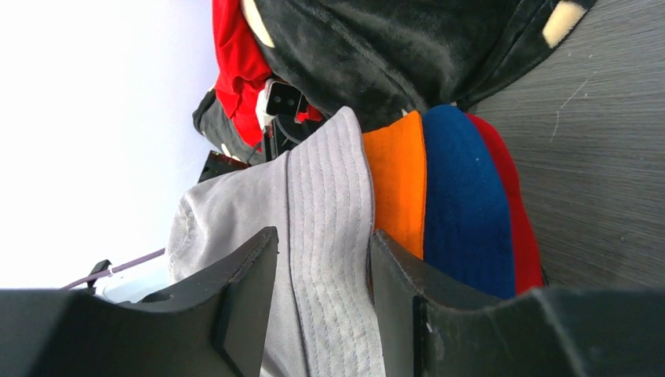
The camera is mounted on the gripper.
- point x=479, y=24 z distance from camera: 330 millimetres.
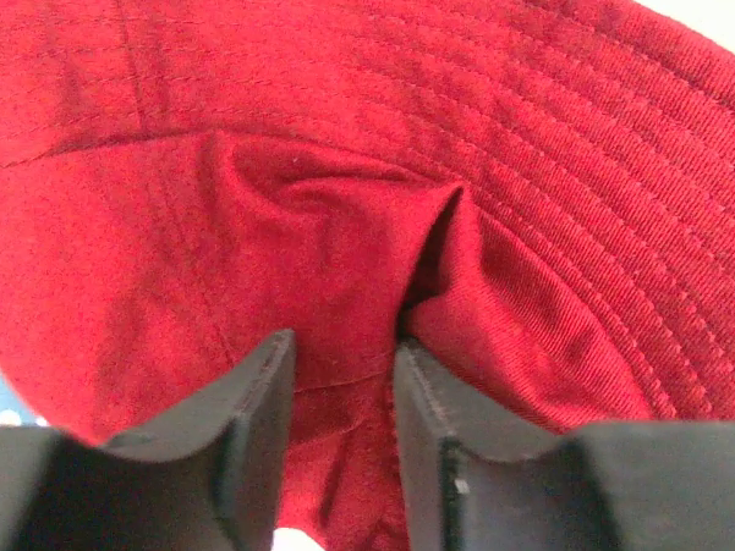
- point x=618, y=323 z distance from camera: 130 millimetres.
